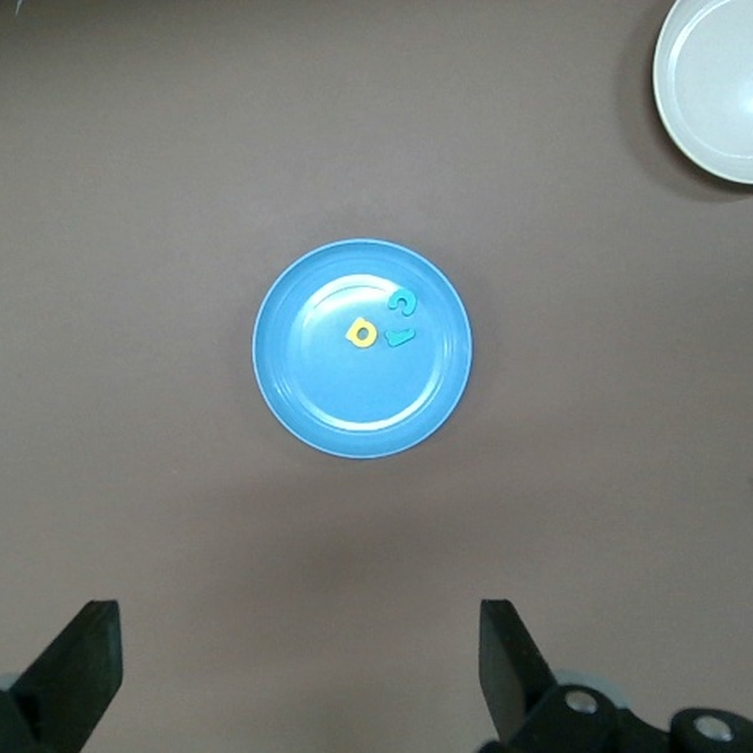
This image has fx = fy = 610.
Tell me whether the blue plate near x=289, y=378 is left or right of the end effector.
Options: right | left
left
I'd like to know the vertical offset, gripper frame, from my fingers' line to the blue plate near x=289, y=378.
Options: 31 millimeters down | 31 millimeters up
31 millimeters up
Distance from the jaw tips to the blue plate near x=289, y=378 along the approach axis?
Options: 405 millimeters | 1823 millimeters | 1104 millimeters | 668 millimeters
405 millimeters
